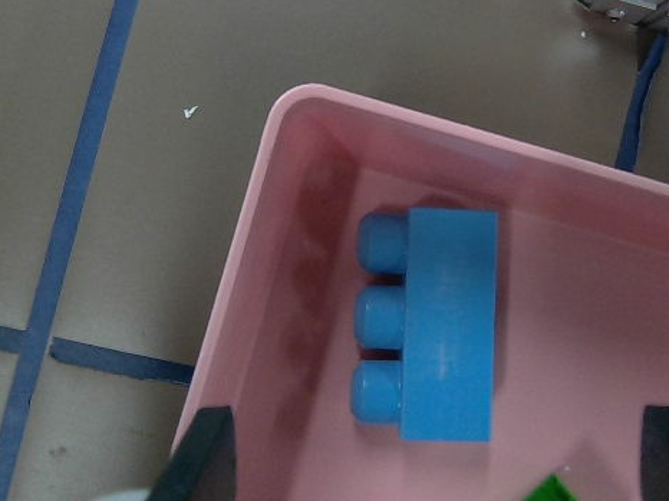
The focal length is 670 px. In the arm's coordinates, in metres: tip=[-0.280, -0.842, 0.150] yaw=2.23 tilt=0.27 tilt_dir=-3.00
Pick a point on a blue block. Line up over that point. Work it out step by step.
Blue block: pixel (437, 317)
Going straight down, the gripper lands at: (387, 348)
Error right in the image: about 0.021 m
Error up in the image: about 0.012 m
Image right, in the arm's axes = (cos(yaw), sin(yaw)) = (cos(2.23), sin(2.23)) = (-0.612, 0.790)
Image up, in the arm's axes = (-sin(yaw), cos(yaw)) = (-0.790, -0.612)
Move = error right * image right + error up * image up = 0.021 * (-0.612, 0.790) + 0.012 * (-0.790, -0.612) = (-0.022, 0.009) m
Goal = tip + move = (-0.280, -0.842) + (-0.022, 0.009) = (-0.302, -0.833) m
Distance to move = sqrt((-0.022)^2 + 0.009^2) = 0.024 m
Already lined up (within 0.02 m)? 0.024 >= 0.02, so no
